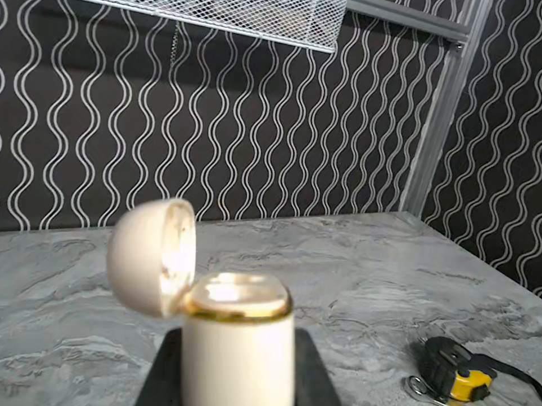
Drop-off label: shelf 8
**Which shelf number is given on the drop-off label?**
The label gives shelf 8.

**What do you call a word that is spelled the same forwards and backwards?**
It is called a palindrome.

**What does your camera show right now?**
A cream container with an open lid and a gold rim is held up close to the camera, above a grey marbled surface with a black and yellow tape measure on it and a dark, wavy-patterned wall behind.

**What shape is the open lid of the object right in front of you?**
It is rounded, like a dome.

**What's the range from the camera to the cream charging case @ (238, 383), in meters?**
Around 0.07 m

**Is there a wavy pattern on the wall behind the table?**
Yes, the dark wall is covered in pale wavy lines.

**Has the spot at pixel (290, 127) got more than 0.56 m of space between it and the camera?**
Yes

